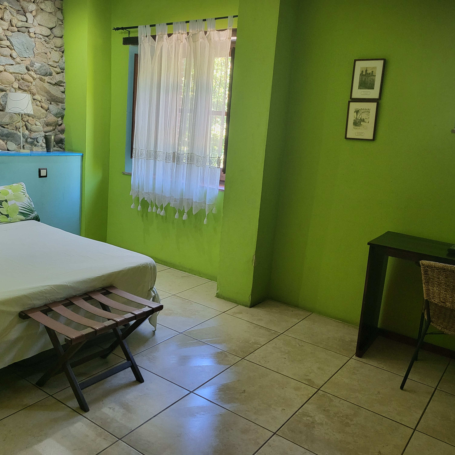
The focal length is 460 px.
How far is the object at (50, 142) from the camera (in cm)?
446.8
